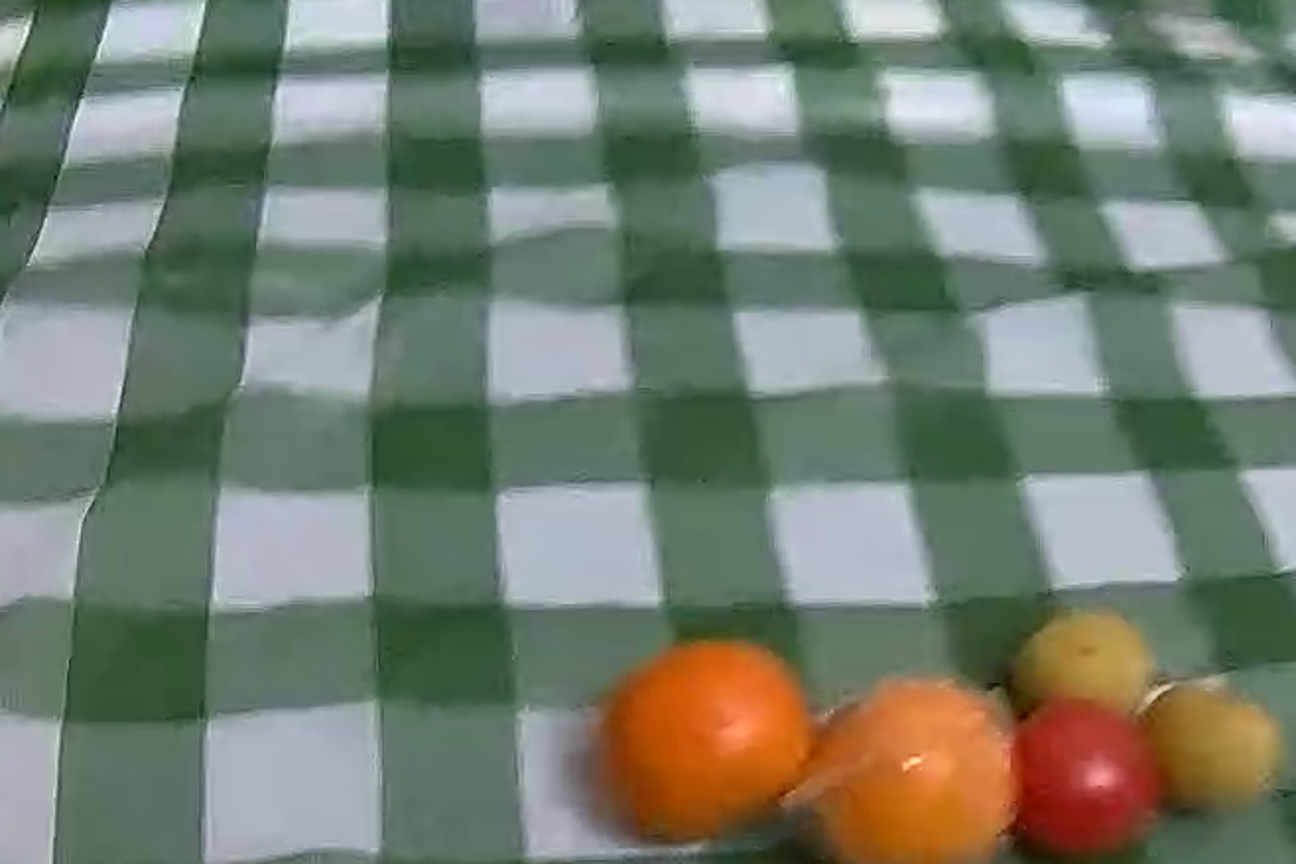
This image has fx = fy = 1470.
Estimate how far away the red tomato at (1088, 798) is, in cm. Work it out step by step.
Physical size ≈ 2.9 cm
Opposite edges: (1088, 703), (1088, 855)
Apparent size = 855 - 703 = 152 px
Distance = focal length · physical size / apparent size = 1470 · 2.9 / 152 = 28.0 cm
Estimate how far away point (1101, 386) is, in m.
0.37
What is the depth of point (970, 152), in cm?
43.0
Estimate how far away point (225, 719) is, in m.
0.27
